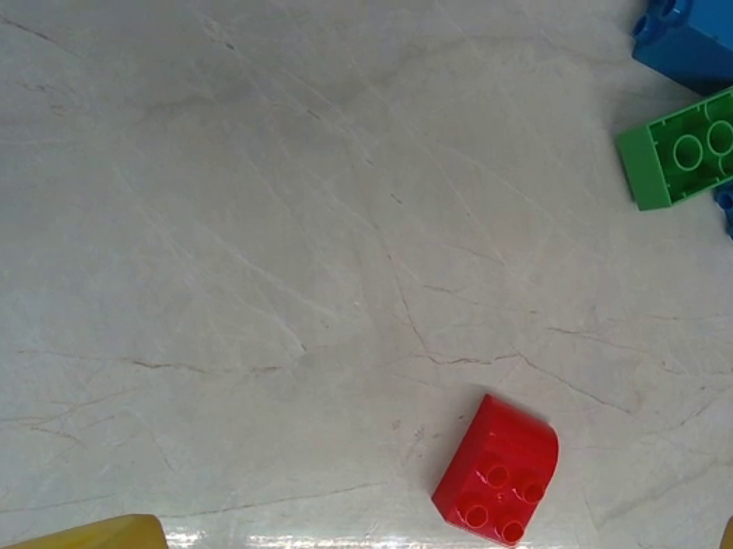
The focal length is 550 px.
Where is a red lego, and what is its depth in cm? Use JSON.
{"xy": [495, 482], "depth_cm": 19.8}
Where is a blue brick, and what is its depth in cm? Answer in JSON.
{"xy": [709, 45], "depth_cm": 19.3}
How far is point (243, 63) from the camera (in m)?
0.178
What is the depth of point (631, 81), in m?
0.217
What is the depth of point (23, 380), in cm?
17.1
